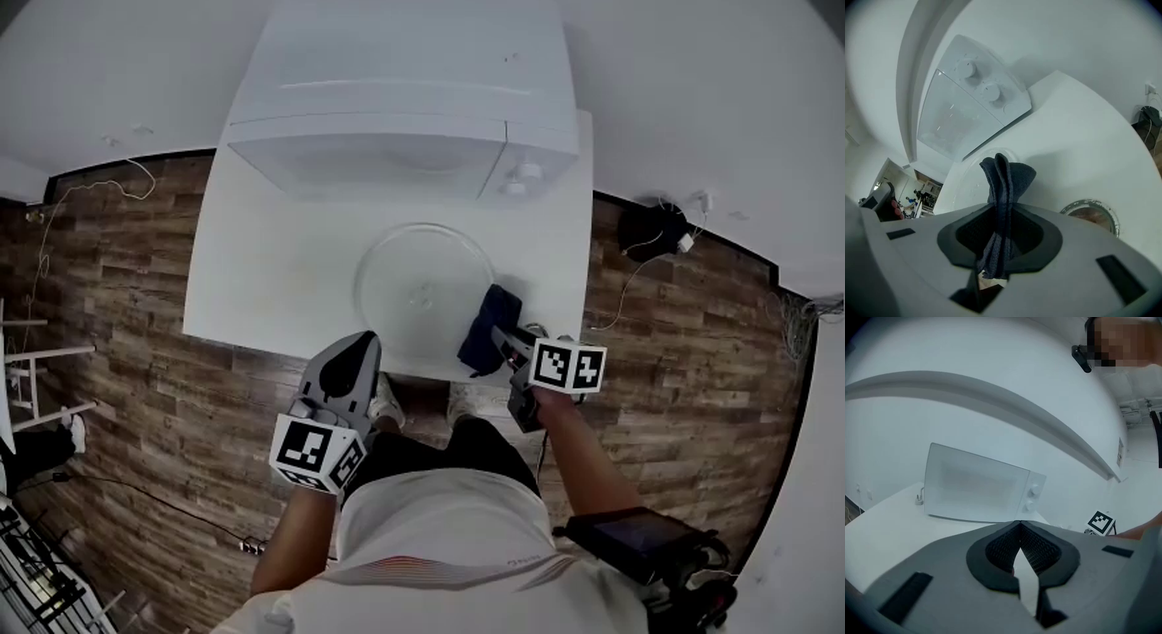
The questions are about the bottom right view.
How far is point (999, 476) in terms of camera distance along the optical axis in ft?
1.09

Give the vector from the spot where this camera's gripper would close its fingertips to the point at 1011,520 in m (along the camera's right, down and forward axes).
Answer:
(0.006, 0.145, 0.281)

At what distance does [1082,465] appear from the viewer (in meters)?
0.95

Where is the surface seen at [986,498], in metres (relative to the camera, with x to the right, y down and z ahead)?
(-0.060, 0.082, 0.337)

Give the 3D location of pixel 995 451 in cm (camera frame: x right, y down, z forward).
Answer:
(-6.2, -18.8, 71.4)

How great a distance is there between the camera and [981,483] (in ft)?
1.05

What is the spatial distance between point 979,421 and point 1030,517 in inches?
28.66

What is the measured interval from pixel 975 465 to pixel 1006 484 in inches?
4.99

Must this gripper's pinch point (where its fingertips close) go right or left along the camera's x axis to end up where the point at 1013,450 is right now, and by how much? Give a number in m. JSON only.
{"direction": "right", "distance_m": 0.053}

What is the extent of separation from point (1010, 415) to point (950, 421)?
1.518 feet

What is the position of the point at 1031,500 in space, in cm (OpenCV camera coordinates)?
(12.2, 11.2, 39.2)

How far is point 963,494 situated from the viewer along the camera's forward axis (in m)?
0.31

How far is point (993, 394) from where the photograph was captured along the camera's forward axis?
57.8cm

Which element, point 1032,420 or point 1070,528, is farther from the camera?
point 1070,528

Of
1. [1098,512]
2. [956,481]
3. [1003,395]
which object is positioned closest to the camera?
[1098,512]

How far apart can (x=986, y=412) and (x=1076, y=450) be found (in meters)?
1.05

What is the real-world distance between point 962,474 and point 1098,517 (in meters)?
0.42

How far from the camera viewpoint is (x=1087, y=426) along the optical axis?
668 mm

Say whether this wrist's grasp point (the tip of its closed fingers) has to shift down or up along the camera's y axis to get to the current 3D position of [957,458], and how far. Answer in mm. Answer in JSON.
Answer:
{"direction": "up", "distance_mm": 103}

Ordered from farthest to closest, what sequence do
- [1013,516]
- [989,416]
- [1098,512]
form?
[989,416]
[1013,516]
[1098,512]

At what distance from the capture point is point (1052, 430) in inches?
30.54

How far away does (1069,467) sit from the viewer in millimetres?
900

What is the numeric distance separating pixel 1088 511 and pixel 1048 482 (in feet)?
4.03

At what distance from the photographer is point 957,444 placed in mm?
652

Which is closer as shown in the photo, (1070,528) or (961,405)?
(961,405)

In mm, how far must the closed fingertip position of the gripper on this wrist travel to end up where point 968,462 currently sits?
249

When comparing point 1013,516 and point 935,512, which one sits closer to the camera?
point 935,512
